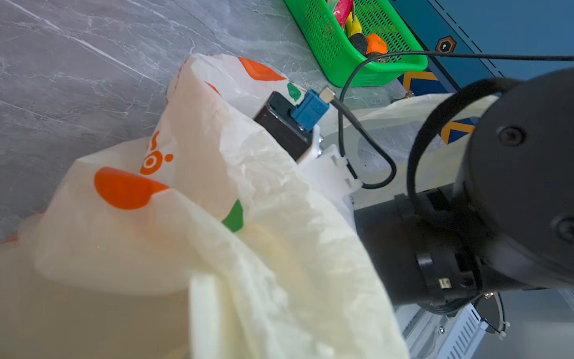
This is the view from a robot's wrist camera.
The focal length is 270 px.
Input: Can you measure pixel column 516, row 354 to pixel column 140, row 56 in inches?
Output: approx. 29 in
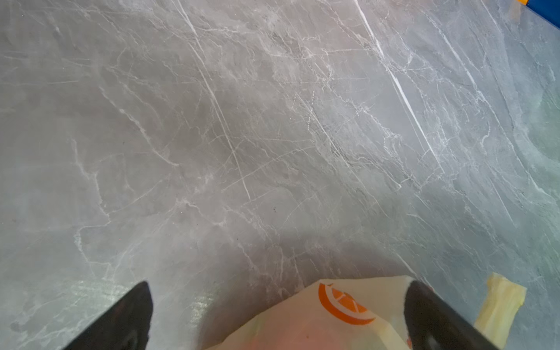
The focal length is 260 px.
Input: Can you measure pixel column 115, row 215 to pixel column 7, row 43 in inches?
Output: approx. 6 in
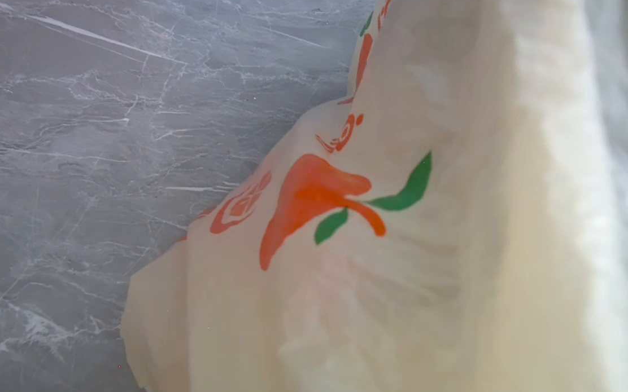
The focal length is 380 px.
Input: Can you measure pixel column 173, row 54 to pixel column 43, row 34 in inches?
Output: approx. 4 in
